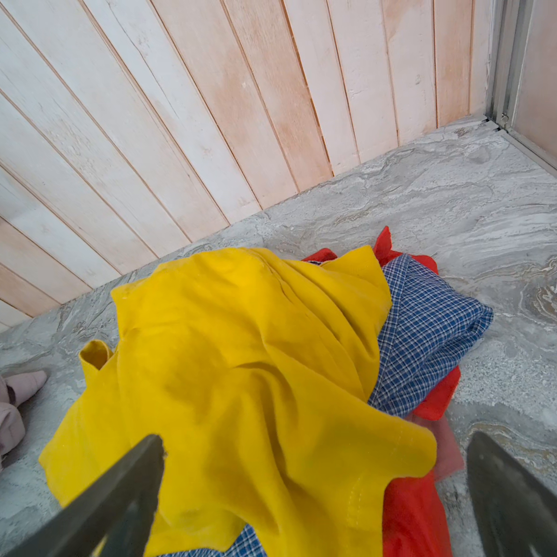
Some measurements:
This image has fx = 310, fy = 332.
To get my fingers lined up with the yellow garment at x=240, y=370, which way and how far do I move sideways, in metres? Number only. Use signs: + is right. -0.044
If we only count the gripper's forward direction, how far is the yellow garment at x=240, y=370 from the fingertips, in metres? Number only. 0.087
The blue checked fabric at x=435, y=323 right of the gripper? Yes
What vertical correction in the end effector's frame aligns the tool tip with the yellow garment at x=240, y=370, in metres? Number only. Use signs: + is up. -0.050
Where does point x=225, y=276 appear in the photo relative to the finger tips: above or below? Above
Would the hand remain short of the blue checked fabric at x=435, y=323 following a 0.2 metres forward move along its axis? No
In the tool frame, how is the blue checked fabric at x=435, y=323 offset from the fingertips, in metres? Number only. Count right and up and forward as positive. (0.103, -0.063, 0.149)
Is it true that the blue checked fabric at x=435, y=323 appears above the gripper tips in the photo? Yes
